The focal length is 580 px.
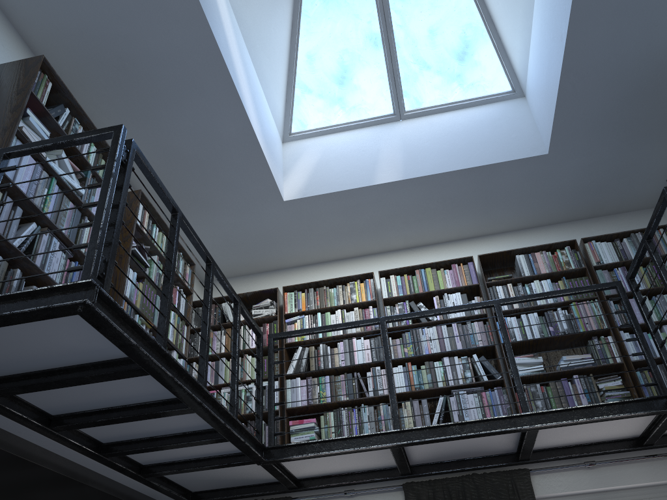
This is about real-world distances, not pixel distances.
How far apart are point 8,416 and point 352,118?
3.59 meters

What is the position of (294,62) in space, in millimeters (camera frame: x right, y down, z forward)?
(-338, -1430, 5028)

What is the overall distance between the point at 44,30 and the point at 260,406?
2766mm

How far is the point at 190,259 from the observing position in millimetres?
4876

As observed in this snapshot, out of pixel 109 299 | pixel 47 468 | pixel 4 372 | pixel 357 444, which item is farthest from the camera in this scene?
pixel 357 444

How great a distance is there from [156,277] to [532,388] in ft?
9.66

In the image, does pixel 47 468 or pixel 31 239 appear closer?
pixel 31 239

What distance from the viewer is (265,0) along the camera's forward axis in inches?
177

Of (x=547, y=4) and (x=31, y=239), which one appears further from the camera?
(x=547, y=4)

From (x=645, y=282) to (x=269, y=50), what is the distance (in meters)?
3.63

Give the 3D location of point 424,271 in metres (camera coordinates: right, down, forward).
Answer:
(0.82, 0.40, 5.21)

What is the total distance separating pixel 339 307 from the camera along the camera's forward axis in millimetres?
5141

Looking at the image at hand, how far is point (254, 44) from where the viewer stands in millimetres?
4572

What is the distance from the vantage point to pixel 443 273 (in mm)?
5137

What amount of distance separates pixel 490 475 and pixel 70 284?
3447mm

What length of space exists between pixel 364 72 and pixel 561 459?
11.5ft

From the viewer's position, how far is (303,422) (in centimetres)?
459

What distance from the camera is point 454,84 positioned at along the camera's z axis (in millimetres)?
5137

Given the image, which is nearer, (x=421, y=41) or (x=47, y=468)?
(x=47, y=468)

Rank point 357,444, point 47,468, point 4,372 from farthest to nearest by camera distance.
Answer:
point 357,444 > point 47,468 > point 4,372

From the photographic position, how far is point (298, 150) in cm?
528

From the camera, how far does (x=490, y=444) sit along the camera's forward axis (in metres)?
4.13

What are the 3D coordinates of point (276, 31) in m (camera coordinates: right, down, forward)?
(-0.47, -1.60, 4.74)
